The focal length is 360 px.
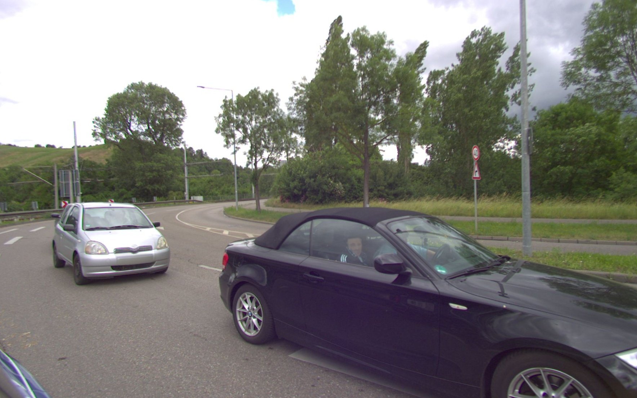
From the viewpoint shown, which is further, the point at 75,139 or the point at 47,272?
the point at 75,139

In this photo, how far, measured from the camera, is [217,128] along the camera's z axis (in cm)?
2654

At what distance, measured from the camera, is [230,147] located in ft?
91.2

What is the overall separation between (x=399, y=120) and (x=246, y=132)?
12280 mm

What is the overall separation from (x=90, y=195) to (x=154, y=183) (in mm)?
13813

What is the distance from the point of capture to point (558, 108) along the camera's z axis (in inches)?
1462

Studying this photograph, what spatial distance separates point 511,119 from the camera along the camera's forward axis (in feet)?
122

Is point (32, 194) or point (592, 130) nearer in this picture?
point (592, 130)

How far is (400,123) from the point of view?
17.4m

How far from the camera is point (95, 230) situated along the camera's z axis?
26.7 feet

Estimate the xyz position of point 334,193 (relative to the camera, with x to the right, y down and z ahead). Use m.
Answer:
(1.48, -0.51, 33.41)

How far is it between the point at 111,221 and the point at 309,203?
85.3ft

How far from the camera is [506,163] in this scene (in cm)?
3875

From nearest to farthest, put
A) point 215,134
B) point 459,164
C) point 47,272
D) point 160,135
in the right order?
point 47,272 → point 215,134 → point 459,164 → point 160,135

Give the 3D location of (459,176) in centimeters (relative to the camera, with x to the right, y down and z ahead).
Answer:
(1616, -252, 4172)

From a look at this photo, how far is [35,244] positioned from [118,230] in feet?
29.7

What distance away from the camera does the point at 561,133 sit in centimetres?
3505

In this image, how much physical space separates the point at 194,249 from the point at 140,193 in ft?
225

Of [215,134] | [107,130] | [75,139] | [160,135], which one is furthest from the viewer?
[160,135]

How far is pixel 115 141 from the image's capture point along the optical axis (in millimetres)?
68278

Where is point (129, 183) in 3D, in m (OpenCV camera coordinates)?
(-39.52, -3.07, 73.64)

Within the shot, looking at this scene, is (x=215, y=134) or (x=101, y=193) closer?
(x=215, y=134)

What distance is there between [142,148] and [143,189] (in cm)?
868
